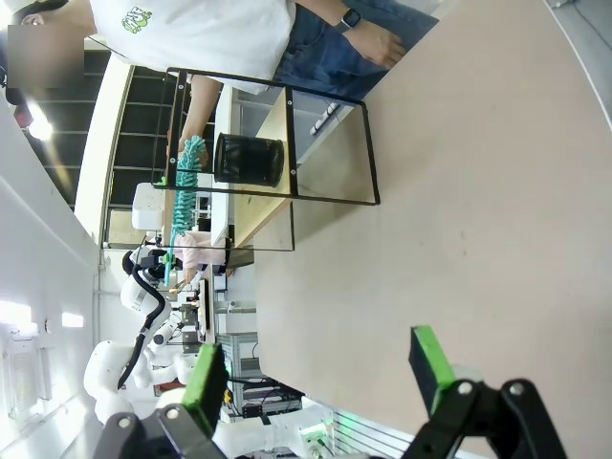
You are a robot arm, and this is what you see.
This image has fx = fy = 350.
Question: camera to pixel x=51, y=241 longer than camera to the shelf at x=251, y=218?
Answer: Yes

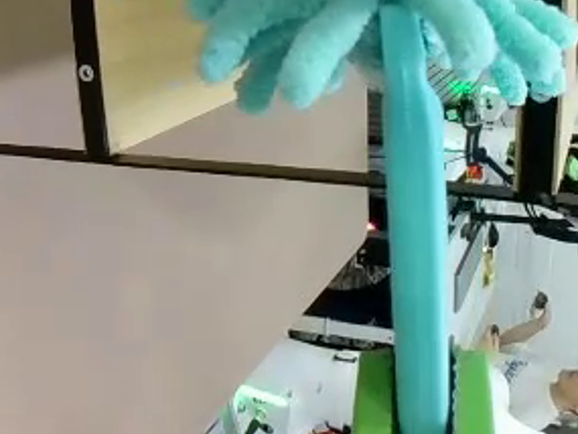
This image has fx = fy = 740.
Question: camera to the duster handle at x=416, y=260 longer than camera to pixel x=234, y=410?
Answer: No

